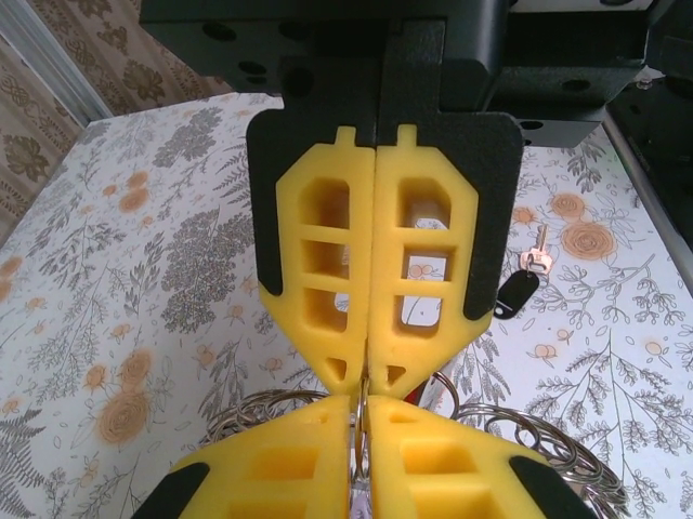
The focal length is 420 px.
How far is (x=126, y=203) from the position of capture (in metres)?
0.520

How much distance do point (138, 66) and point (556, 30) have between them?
0.740 metres

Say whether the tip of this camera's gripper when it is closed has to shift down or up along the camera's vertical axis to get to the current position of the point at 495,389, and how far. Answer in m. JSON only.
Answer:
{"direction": "down", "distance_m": 0.054}

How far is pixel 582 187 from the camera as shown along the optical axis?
37.3 centimetres

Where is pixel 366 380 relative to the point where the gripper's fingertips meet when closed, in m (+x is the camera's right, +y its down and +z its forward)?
(0.002, -0.007, 0.004)

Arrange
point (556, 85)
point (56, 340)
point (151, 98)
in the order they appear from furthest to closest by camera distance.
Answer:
point (151, 98) > point (56, 340) > point (556, 85)

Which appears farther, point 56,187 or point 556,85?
point 56,187

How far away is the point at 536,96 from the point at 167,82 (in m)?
0.723

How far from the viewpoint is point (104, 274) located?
17.69 inches

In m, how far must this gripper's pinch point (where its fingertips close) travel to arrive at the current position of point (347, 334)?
0.018

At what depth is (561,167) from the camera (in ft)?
1.292

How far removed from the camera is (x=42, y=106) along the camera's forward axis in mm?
649

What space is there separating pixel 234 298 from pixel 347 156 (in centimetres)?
32.8

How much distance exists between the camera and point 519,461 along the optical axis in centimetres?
6.4

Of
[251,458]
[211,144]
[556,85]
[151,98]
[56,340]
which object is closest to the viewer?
[251,458]

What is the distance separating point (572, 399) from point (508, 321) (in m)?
0.067

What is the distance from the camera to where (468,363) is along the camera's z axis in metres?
0.301

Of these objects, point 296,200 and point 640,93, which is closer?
point 296,200

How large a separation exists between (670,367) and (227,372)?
0.315 metres

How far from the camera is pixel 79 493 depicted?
30.8 centimetres

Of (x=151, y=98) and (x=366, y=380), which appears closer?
(x=366, y=380)

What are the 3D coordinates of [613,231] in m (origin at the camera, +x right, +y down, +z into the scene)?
(0.213, -0.023, 0.339)

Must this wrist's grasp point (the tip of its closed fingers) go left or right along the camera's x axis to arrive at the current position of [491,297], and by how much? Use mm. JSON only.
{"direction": "right", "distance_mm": 27}

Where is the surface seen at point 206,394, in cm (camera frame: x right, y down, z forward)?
(-11.5, 10.7, 33.5)

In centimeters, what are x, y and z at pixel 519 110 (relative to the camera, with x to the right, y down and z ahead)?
(4.5, -4.0, 11.2)

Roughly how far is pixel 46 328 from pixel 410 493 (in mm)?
482

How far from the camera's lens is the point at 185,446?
1.023 feet
